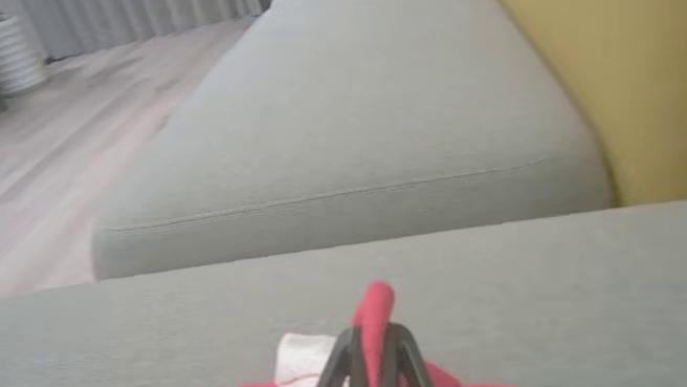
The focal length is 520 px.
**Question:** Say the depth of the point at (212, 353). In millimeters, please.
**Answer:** 275

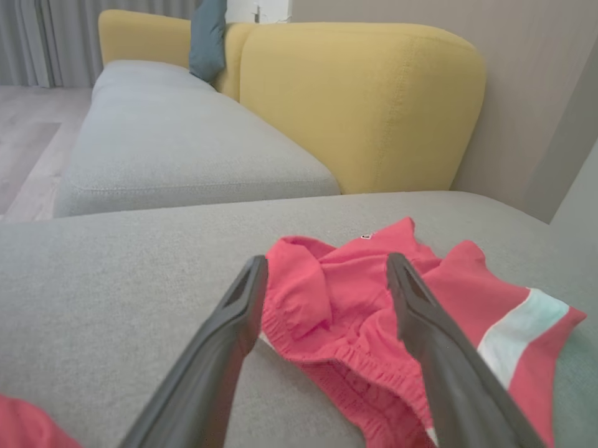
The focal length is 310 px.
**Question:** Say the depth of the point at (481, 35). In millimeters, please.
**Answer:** 736

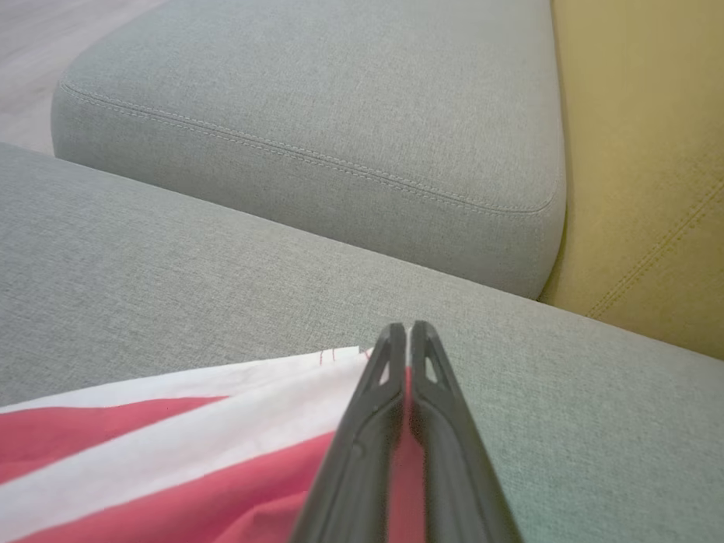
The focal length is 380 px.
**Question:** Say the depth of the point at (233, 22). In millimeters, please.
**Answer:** 482

